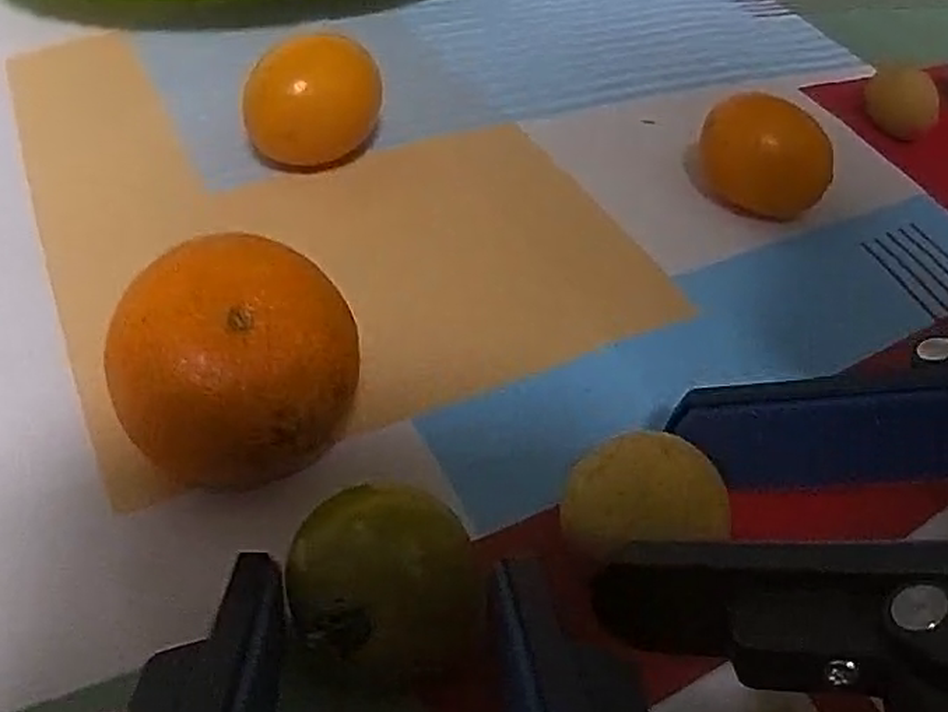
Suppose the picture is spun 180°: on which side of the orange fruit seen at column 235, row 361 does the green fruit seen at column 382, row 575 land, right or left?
left

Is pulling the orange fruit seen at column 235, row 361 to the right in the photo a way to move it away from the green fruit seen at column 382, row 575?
no

